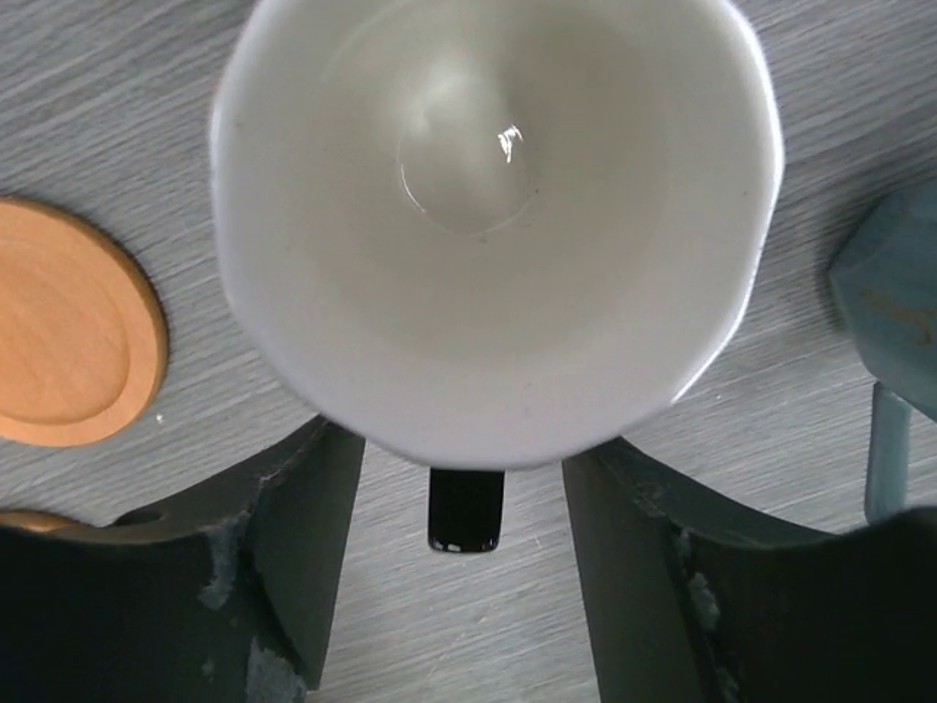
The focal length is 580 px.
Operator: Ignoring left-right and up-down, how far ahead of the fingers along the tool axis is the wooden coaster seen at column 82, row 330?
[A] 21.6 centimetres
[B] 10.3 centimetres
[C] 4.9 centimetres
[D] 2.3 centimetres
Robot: C
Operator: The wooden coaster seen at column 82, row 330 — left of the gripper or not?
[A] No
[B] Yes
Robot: B
